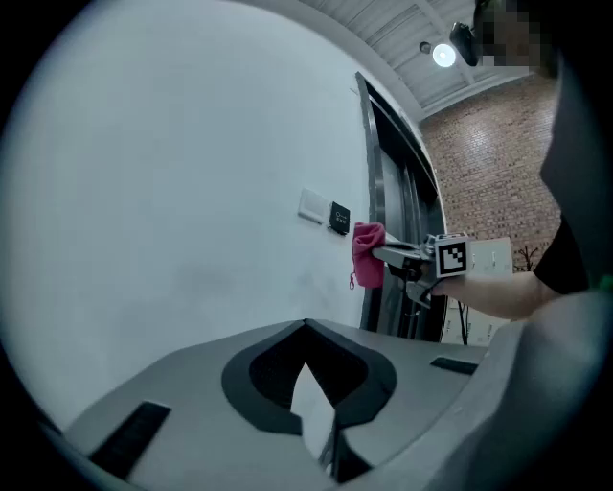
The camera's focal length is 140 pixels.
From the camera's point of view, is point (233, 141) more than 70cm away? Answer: No.
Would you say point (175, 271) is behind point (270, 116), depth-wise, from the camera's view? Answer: No.
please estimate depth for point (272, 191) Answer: 34.0cm.
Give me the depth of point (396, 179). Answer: 125.2cm.
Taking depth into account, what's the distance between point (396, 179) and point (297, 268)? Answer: 146.8cm.
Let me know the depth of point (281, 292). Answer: 32.2cm.
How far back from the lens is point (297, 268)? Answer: 35.2cm.
